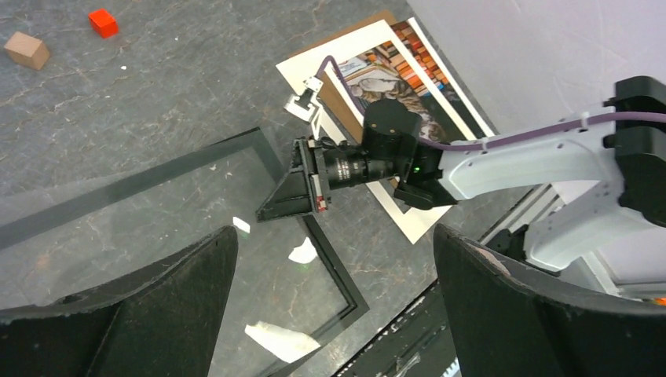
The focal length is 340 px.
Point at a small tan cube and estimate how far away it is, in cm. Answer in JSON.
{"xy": [26, 49], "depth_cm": 43.8}
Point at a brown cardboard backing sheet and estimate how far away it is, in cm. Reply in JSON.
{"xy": [329, 94], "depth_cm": 63.3}
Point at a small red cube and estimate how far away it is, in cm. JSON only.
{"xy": [103, 21], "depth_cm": 49.3}
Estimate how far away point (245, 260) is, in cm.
48.7
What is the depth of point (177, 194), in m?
0.480
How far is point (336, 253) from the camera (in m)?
0.542
